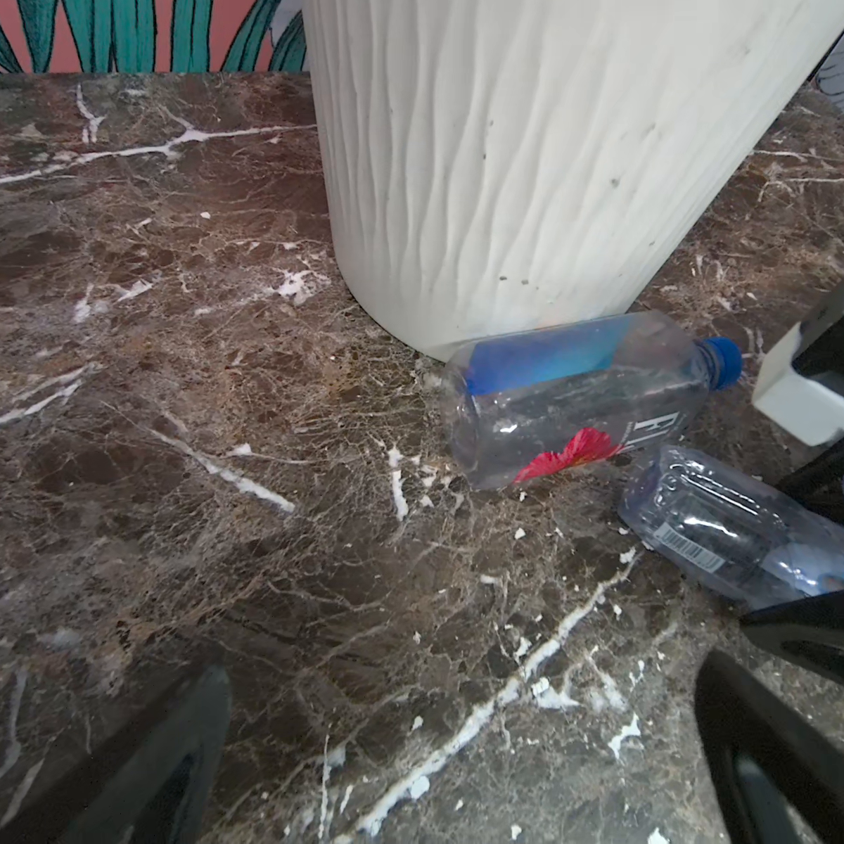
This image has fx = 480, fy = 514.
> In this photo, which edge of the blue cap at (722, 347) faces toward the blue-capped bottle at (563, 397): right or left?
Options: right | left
left
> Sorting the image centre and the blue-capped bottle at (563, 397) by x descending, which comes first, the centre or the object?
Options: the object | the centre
the object
